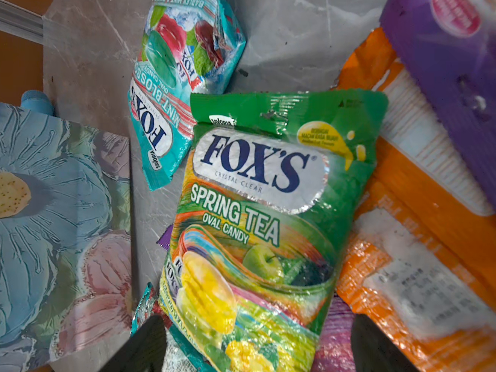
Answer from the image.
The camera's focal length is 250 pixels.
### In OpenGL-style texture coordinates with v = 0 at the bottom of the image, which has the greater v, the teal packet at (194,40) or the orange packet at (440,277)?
the teal packet

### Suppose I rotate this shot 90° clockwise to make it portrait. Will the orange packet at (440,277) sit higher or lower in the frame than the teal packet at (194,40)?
lower

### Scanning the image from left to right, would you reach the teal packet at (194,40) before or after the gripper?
before

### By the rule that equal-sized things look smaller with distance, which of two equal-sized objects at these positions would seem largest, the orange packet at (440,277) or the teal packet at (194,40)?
the orange packet

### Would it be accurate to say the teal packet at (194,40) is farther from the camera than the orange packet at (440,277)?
yes

